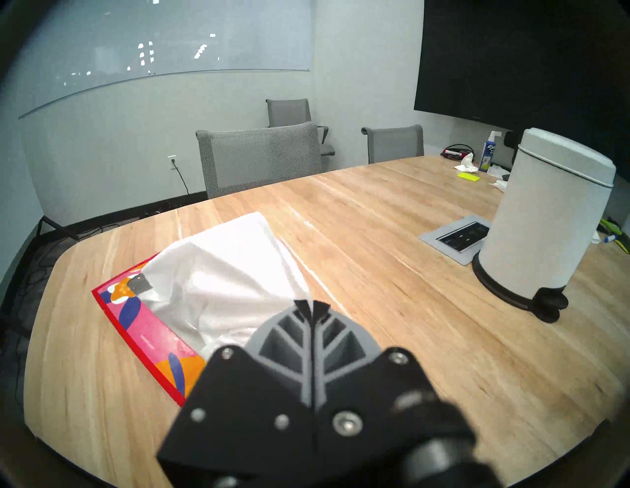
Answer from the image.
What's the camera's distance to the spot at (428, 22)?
41.0 inches.

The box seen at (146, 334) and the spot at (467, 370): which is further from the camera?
The spot at (467, 370).

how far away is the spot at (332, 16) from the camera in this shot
69.7 inches.

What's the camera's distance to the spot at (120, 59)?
56.8 inches.

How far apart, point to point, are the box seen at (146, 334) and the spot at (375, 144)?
44.2 inches.

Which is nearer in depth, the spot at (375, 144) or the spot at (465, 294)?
The spot at (465, 294).

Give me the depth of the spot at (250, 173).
33.2 inches.

